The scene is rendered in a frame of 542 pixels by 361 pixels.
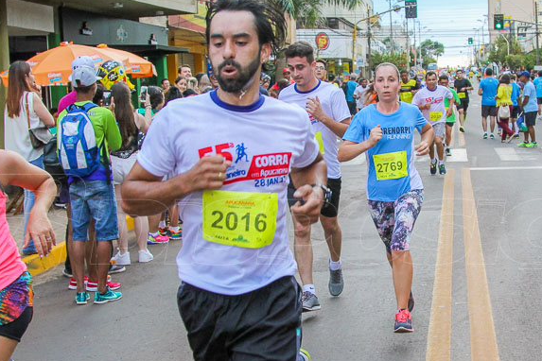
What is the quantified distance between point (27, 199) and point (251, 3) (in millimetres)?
5563

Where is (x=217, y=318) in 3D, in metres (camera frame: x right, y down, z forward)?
(-0.20, 0.52, 3.19)

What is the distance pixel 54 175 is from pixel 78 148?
52 cm

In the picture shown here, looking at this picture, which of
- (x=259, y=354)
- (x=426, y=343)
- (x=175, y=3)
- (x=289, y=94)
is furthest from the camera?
(x=175, y=3)

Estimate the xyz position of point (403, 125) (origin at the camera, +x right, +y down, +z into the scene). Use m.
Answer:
(1.00, -0.42, 6.35)

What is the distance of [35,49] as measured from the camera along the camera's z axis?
75.0ft

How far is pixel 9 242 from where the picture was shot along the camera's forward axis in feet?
12.9

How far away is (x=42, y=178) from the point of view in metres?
4.03

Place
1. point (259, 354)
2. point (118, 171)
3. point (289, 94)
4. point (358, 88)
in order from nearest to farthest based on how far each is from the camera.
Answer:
point (259, 354) < point (289, 94) < point (118, 171) < point (358, 88)

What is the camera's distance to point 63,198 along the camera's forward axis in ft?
26.6

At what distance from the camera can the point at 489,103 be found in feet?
74.6

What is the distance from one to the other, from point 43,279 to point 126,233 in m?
0.97

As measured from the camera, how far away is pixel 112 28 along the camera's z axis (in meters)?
25.6

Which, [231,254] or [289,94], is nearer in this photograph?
[231,254]

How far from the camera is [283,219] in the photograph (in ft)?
11.1

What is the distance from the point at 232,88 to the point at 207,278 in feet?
2.36

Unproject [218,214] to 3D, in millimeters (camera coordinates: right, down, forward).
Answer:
(-196, 129, 3185)

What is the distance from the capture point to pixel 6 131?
8.80 metres

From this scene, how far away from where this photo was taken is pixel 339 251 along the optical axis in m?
7.14

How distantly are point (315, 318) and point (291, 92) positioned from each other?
1.92 m

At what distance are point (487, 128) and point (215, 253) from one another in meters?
25.1

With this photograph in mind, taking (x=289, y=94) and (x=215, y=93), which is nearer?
(x=215, y=93)

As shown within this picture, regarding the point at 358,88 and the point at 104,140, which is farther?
the point at 358,88
